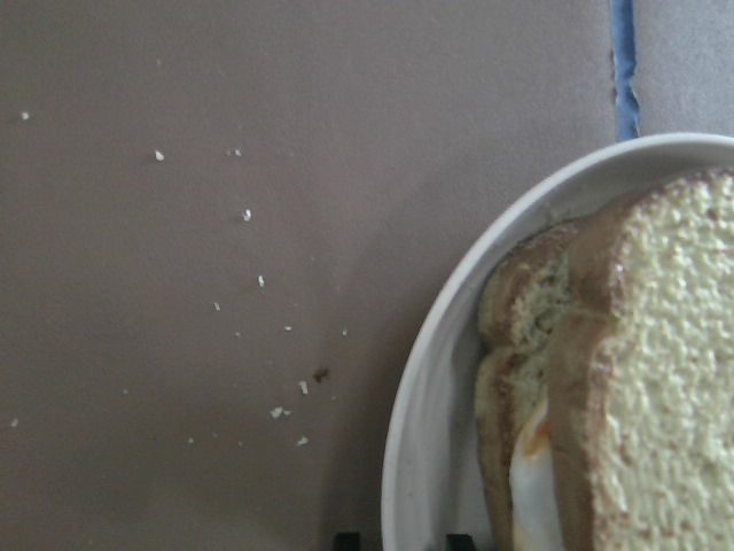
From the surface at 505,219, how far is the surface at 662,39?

94 millimetres

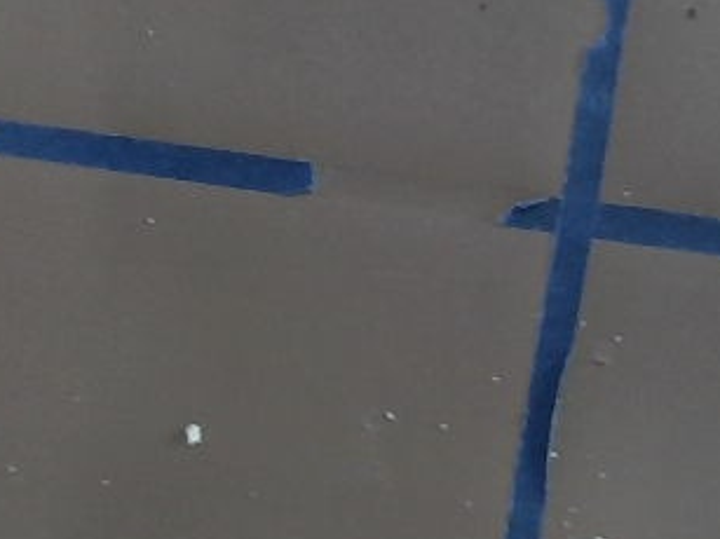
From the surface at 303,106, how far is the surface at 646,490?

139 millimetres

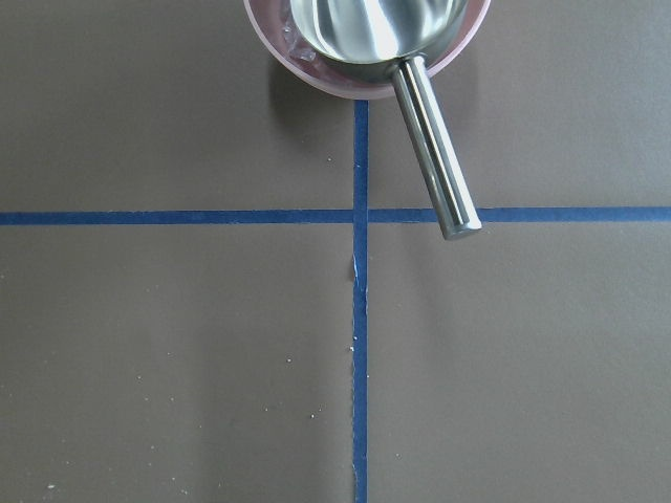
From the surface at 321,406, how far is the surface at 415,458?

75 millimetres

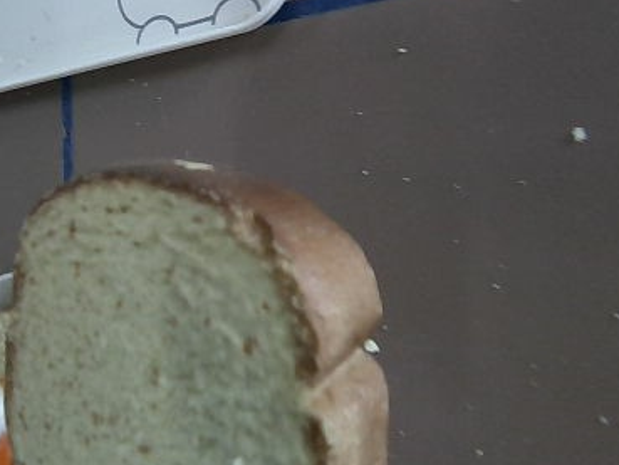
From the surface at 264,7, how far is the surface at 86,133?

145 millimetres

